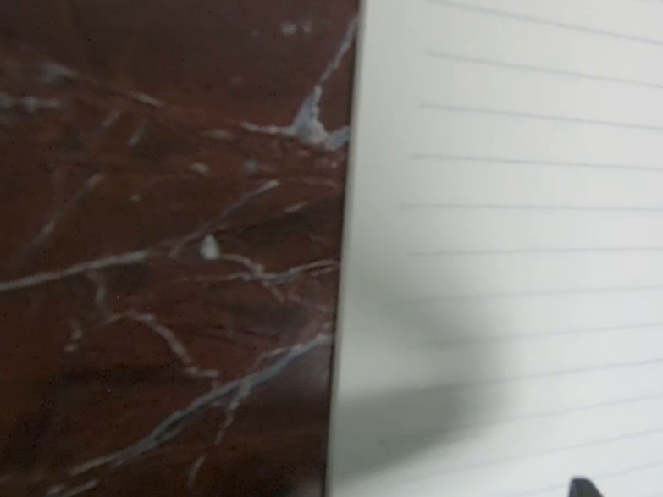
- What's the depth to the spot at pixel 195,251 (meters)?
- 0.089 meters
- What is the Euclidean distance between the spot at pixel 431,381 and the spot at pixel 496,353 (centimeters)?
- 1.5 centimeters
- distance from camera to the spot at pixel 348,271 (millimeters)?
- 97 millimeters
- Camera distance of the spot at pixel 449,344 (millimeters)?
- 107 millimeters
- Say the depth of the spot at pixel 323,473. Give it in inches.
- 4.2 inches
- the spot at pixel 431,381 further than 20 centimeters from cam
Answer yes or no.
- no
